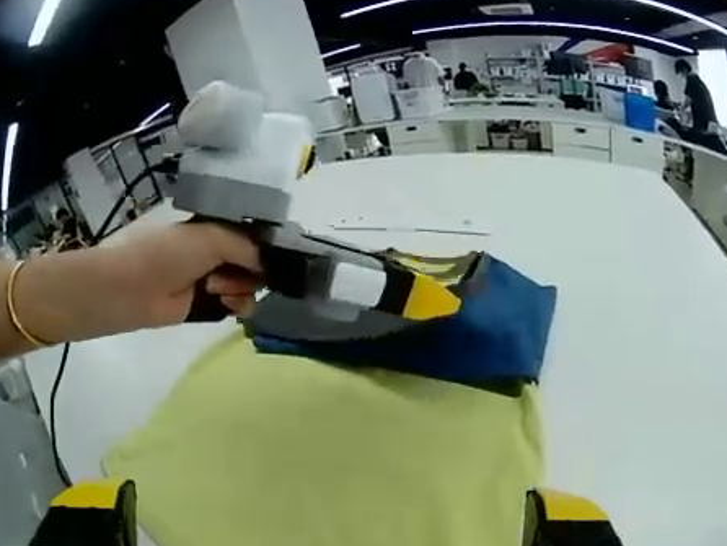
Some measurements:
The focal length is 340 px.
Looking at the point at [467, 351] and the point at [168, 315], the camera sits closer to the point at [168, 315].
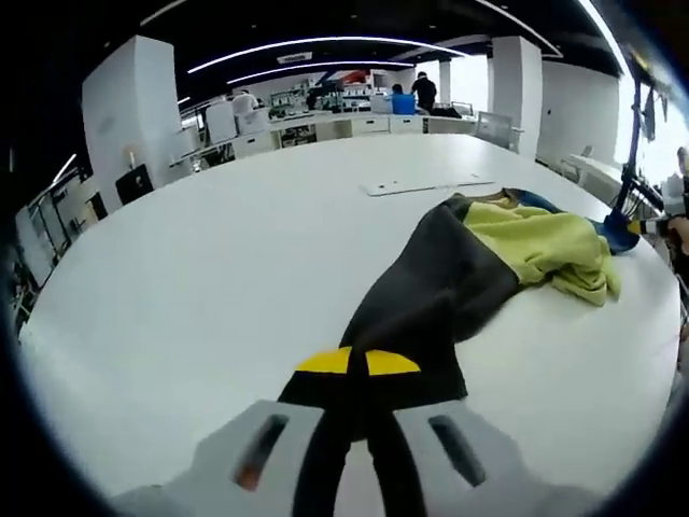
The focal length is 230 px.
Looking at the thin flat white strip at pixel [425, 185] and the white bench at pixel [194, 280], the camera sits closer to the white bench.
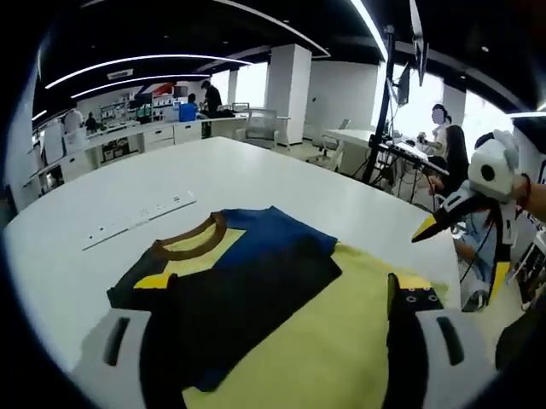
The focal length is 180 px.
Looking at the white strip at pixel [142, 221] and the white table at pixel [256, 171], the camera sits closer to the white strip.
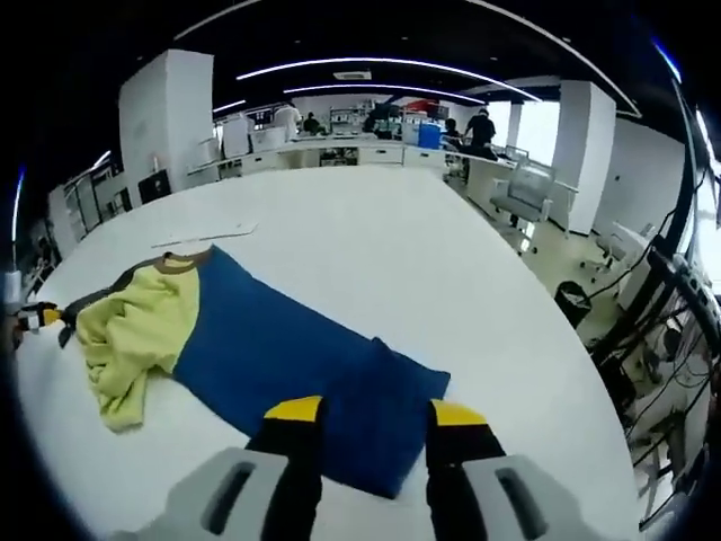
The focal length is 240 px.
Looking at the desk at pixel [372, 248] and the point at [438, 316], the camera sits closer to the point at [438, 316].
